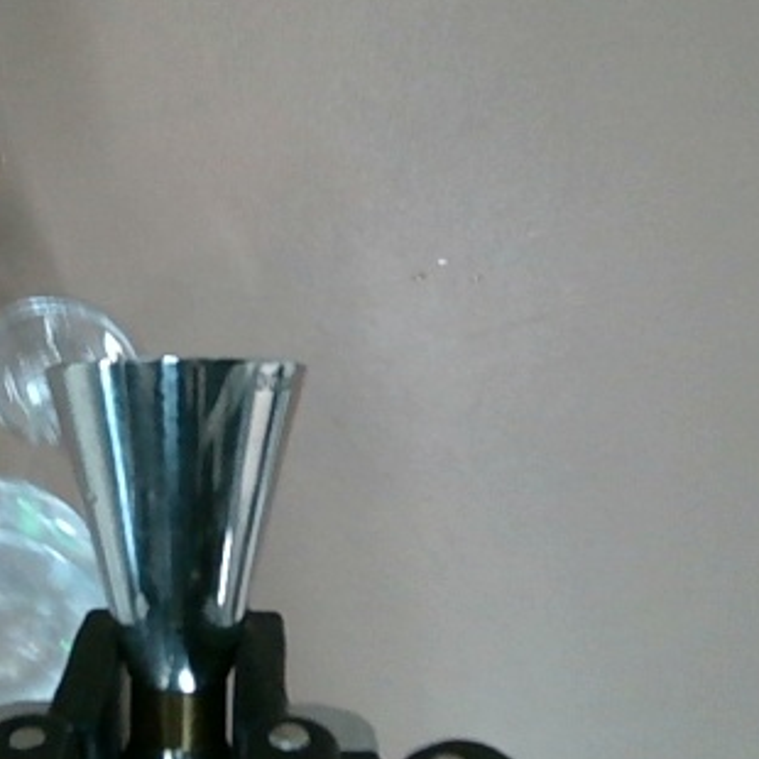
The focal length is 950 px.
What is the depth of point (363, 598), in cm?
46.4
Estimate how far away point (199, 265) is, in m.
0.376
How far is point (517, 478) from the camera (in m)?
0.427
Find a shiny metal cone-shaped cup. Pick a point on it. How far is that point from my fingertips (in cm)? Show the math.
Where the fingertips would meet: pixel (180, 704), depth ≈ 16.4 cm
Shiny metal cone-shaped cup: pixel (175, 439), depth ≈ 12.8 cm
Forward = object depth - fingertip depth = 12.8 - 16.4 = -3.6 cm
Right of the fingertips ≈ 0.2 cm
Down from the fingertips ≈ -5.0 cm
Total distance = √(forward² + right² + down²) = √((-3.6)² + 0.2² + (-5.0)²) = 6.2 cm
